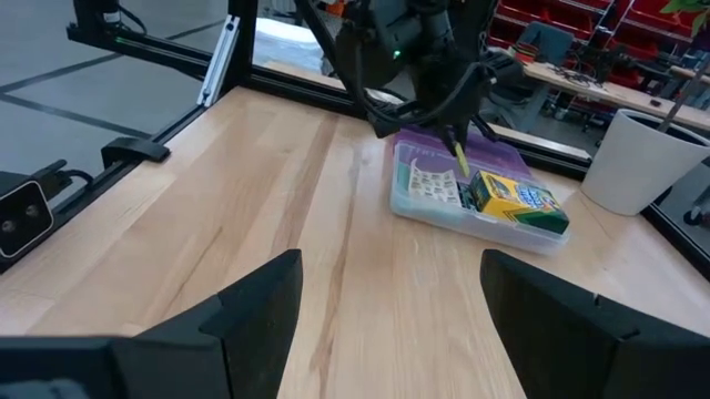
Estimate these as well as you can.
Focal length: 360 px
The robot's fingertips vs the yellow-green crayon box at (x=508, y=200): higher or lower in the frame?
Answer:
Lower.
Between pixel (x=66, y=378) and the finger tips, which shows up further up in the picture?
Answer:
The finger tips.
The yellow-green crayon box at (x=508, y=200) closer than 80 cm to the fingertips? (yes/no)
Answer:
Yes.
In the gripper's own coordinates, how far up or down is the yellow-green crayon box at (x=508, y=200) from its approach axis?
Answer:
8.7 cm down.
